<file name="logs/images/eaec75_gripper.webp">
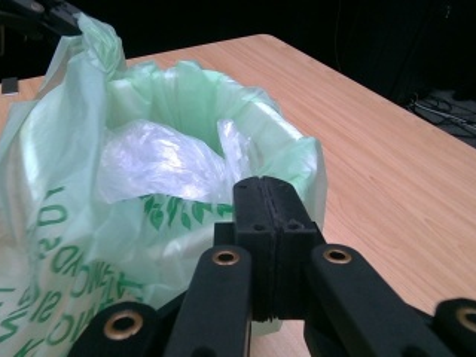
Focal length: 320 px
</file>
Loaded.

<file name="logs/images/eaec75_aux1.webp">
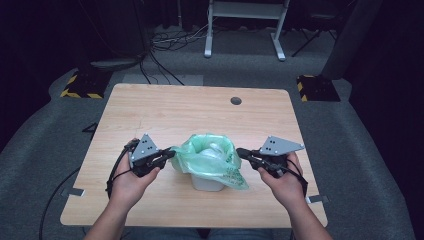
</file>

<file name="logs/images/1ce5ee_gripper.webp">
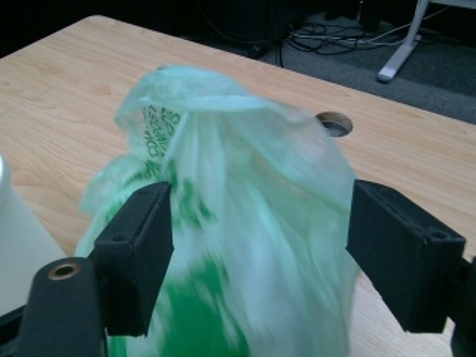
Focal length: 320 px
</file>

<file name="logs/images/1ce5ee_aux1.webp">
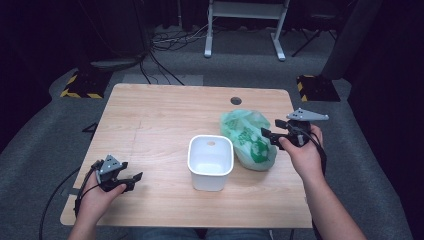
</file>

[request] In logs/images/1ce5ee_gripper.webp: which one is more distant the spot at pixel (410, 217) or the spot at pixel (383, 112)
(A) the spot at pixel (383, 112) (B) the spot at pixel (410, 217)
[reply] (A)
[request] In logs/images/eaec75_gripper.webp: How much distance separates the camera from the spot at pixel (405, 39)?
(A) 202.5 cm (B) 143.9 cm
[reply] (B)
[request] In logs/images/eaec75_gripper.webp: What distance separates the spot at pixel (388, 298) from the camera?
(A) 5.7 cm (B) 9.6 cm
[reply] (A)
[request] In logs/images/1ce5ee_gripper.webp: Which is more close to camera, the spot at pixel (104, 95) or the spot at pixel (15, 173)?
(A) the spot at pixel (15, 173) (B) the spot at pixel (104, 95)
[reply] (A)
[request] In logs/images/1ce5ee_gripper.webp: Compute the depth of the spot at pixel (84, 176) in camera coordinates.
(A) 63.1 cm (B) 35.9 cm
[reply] (B)
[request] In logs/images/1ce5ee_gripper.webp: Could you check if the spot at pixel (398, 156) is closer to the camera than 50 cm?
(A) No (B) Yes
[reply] (B)
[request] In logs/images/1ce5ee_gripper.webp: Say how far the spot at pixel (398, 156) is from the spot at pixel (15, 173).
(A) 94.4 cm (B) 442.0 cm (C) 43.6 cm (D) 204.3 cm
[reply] (C)
